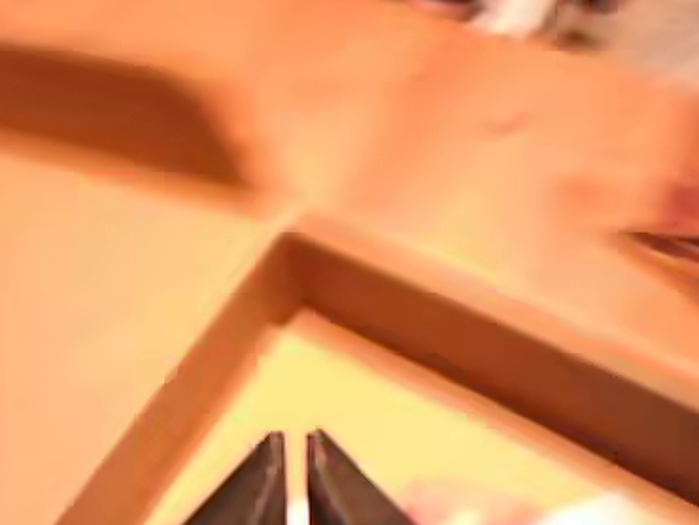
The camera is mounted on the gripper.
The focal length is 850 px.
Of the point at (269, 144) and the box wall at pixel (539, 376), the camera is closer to the box wall at pixel (539, 376).
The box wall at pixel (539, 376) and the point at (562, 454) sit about 1.6 in from each other.
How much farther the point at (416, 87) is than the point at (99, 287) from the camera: 5.5 in.
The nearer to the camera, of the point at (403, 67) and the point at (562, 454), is the point at (562, 454).
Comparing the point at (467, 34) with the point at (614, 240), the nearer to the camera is the point at (614, 240).
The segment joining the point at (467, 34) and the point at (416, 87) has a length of 2.2 in.
